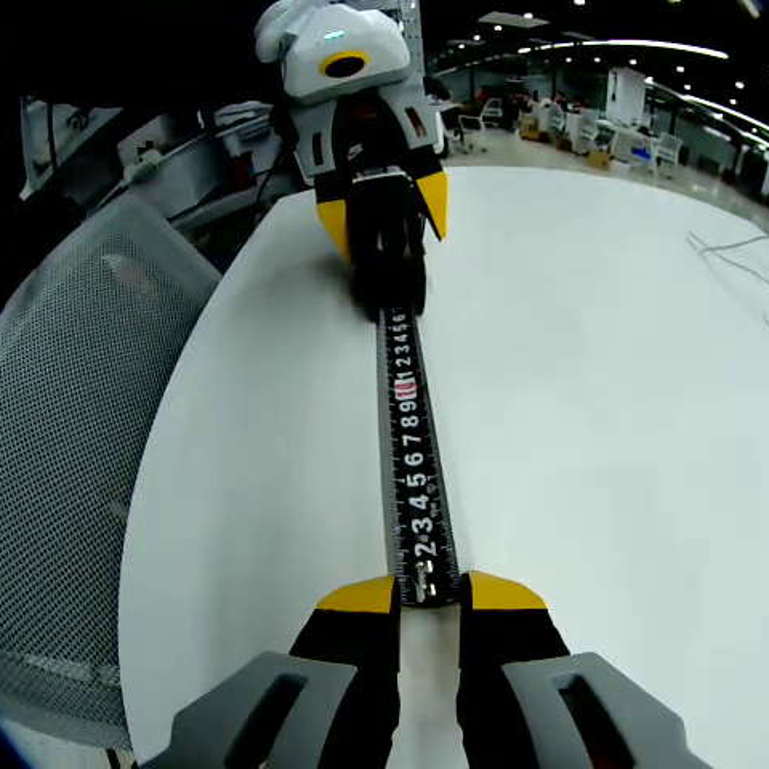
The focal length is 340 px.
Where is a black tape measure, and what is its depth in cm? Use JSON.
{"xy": [425, 567], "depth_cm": 11.5}
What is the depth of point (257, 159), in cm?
82.3
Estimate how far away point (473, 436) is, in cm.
16.2
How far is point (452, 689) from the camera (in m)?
0.096
